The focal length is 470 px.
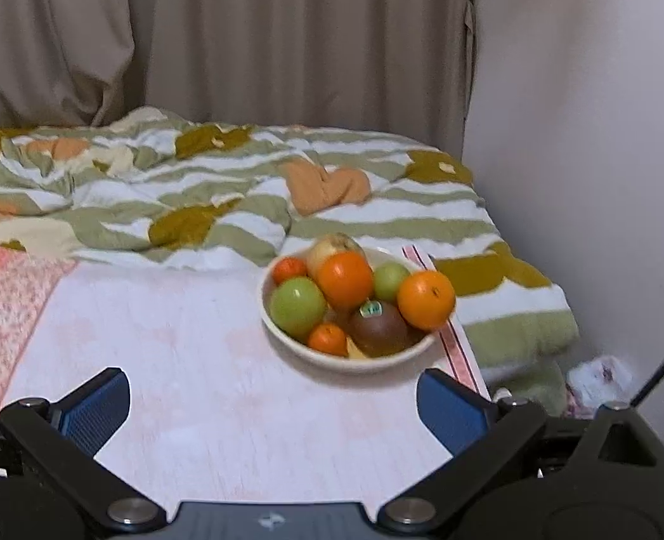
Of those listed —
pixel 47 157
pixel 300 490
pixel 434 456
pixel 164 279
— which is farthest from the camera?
pixel 47 157

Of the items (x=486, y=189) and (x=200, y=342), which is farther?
(x=486, y=189)

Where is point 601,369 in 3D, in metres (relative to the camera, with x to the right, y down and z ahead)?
(0.545, 0.197, 0.823)

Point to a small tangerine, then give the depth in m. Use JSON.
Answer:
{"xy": [327, 339], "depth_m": 0.444}

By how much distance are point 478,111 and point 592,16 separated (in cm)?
62.6

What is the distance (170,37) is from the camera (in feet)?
4.362

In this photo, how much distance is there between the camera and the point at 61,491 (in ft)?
0.194

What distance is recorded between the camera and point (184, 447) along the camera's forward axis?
0.367m

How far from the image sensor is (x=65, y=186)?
3.339 ft

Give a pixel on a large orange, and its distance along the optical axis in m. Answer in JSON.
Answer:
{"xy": [346, 281], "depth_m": 0.460}

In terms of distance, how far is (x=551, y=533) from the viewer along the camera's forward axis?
5.0 cm

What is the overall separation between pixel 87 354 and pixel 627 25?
1042 mm

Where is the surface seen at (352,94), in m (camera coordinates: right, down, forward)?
(0.083, -0.605, 1.563)

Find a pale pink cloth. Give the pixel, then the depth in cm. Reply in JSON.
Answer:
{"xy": [200, 367], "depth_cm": 44.3}

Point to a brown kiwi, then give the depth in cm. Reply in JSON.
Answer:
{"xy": [378, 330], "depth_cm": 45.3}

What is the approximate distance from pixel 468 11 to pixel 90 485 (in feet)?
5.168

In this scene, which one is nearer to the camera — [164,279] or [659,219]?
[164,279]

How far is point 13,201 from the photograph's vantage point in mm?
935

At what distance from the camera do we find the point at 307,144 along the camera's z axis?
134.1cm

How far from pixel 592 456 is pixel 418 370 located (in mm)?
402

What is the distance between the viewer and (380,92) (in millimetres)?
1592

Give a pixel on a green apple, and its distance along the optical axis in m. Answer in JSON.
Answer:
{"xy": [297, 306], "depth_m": 0.445}
